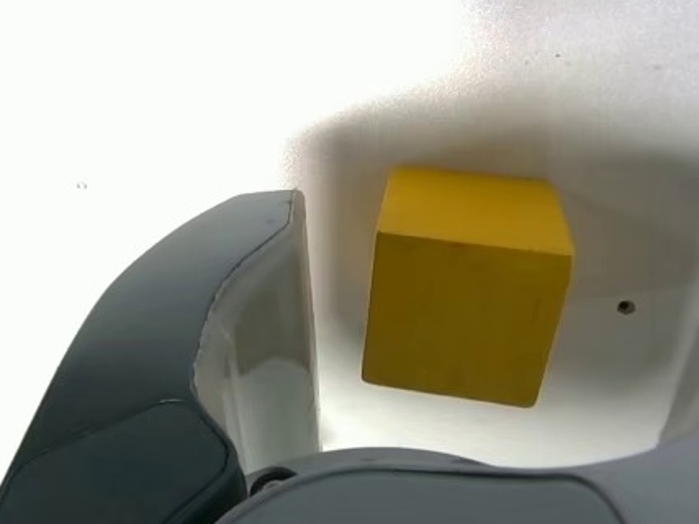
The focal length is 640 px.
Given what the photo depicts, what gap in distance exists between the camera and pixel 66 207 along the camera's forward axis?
18.7 cm

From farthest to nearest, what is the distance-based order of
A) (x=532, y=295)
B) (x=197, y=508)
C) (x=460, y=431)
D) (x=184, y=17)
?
1. (x=460, y=431)
2. (x=184, y=17)
3. (x=532, y=295)
4. (x=197, y=508)

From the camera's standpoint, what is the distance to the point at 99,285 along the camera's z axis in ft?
0.655

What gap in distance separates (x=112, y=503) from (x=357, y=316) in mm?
131

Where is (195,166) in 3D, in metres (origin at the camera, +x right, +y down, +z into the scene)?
(-0.043, -0.027, 0.174)

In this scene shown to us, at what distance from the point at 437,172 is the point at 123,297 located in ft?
0.311

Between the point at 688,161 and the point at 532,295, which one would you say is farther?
the point at 688,161

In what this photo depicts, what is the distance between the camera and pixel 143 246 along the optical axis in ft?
0.623

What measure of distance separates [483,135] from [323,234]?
0.051 meters

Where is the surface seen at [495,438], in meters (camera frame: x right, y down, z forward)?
(0.046, 0.055, 0.206)

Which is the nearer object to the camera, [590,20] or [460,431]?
[590,20]

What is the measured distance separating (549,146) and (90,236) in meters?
0.133

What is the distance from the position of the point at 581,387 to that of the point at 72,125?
164 mm

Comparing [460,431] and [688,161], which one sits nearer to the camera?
[688,161]

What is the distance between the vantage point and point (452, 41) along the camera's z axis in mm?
150

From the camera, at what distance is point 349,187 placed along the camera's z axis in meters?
0.171

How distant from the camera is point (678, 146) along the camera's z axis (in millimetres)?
155

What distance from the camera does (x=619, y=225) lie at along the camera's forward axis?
0.166 metres

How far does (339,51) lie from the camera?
0.506 feet

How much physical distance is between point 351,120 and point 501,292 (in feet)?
0.193

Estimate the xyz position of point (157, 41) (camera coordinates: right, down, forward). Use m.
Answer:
(-0.049, -0.056, 0.159)

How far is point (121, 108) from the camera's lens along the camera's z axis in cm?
16.9

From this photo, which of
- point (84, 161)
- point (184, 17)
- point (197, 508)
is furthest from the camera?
point (84, 161)
